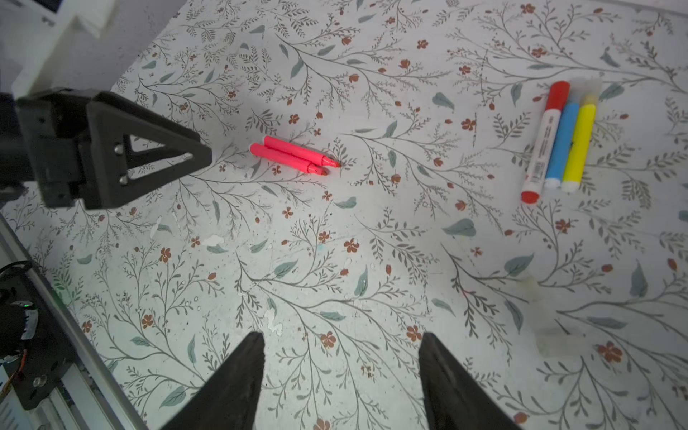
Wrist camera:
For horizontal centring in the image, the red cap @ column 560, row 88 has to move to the left.
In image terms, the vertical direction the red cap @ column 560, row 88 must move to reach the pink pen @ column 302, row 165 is down.
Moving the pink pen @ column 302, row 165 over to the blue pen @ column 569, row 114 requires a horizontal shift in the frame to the right.
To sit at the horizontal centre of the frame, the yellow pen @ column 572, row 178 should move left.
